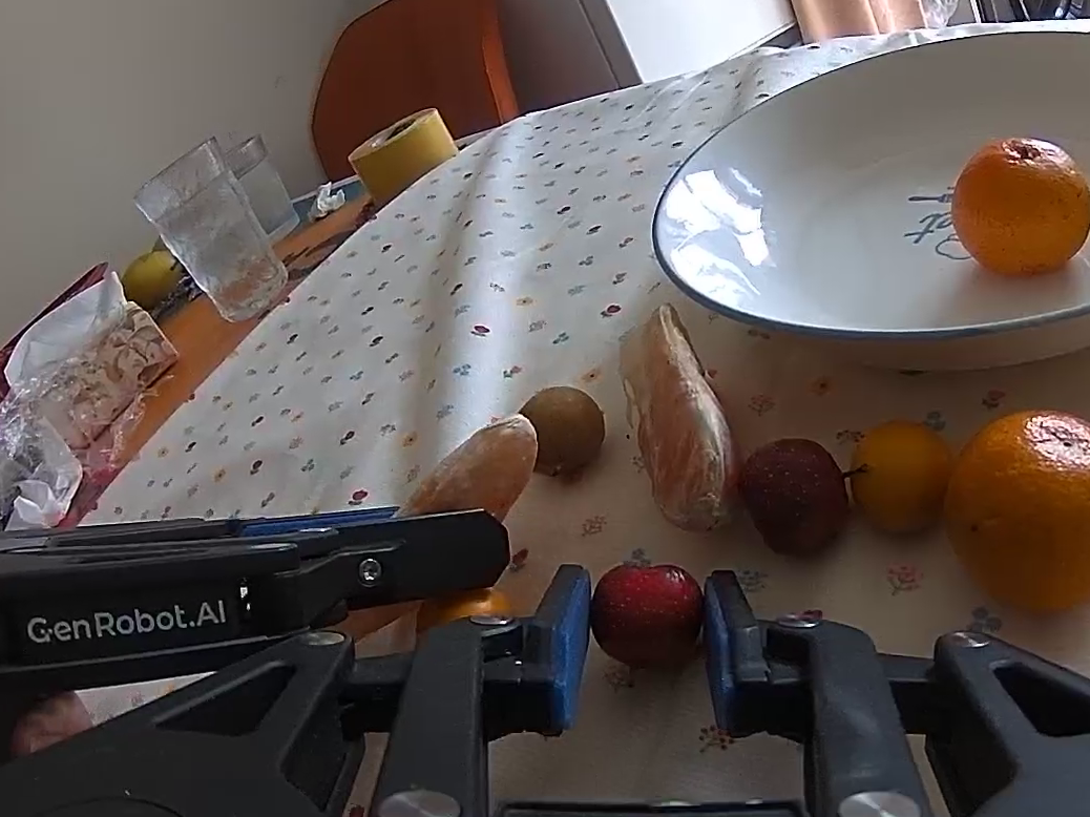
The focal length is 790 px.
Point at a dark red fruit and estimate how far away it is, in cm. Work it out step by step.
Position in the image: (795, 493)
Edge pixels: (768, 443), (826, 551)
Apparent size = sqrt((826 - 768)^2 + (551 - 443)^2) = 123 px
Actual size: about 2.8 cm
Distance = focal length * actual size / apparent size = 790 * 2.8 / 123 = 18.0 cm
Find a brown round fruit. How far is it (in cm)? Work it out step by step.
Position in the image: (568, 427)
Edge pixels: (555, 386), (577, 474)
Apparent size = sqrt((577 - 555)^2 + (474 - 386)^2) = 91 px
Actual size: about 2.7 cm
Distance = focal length * actual size / apparent size = 790 * 2.7 / 91 = 23.4 cm
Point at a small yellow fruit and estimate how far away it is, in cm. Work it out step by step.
Position in the image: (900, 476)
Edge pixels: (884, 532), (910, 421)
Apparent size = sqrt((910 - 884)^2 + (532 - 421)^2) = 114 px
Actual size: about 2.5 cm
Distance = focal length * actual size / apparent size = 790 * 2.5 / 114 = 17.3 cm
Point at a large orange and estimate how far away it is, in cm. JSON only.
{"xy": [1043, 507], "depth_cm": 12.5}
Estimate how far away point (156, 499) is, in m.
0.336
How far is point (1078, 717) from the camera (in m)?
0.070
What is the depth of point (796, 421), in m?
0.211
